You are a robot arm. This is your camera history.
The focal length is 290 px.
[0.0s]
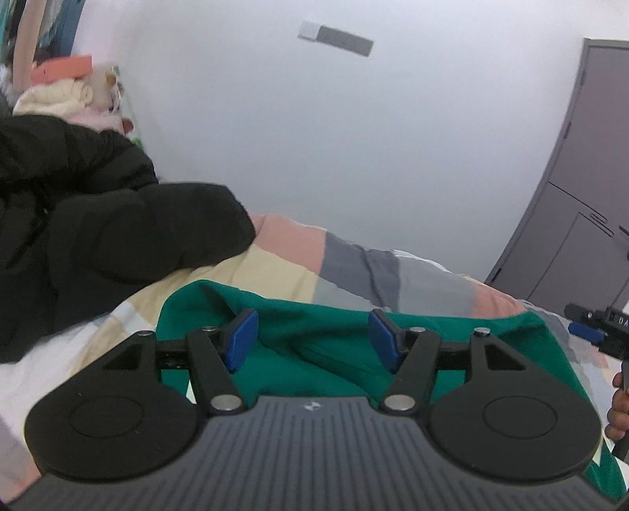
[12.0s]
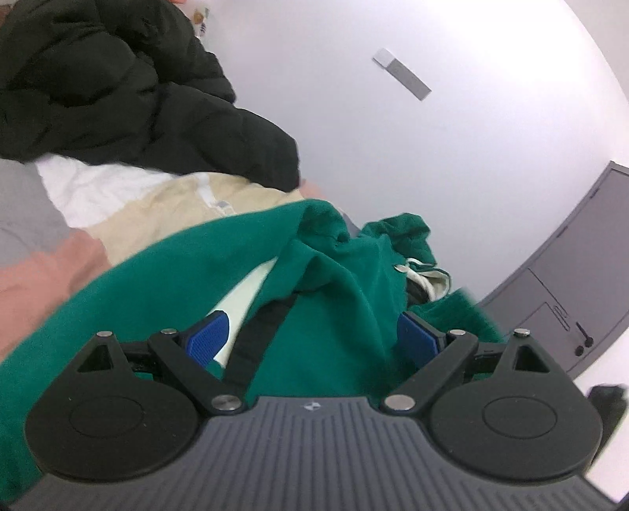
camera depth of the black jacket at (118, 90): 0.27 m
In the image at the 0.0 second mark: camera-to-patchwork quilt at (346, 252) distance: 0.58 m
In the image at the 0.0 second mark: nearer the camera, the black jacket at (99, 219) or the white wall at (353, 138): the black jacket
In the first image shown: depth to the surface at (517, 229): 1.53 m
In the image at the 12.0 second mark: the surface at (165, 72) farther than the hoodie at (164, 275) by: 0.25 m
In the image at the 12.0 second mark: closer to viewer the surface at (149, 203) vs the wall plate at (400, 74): the surface at (149, 203)
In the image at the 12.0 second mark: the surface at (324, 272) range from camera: 0.35 m
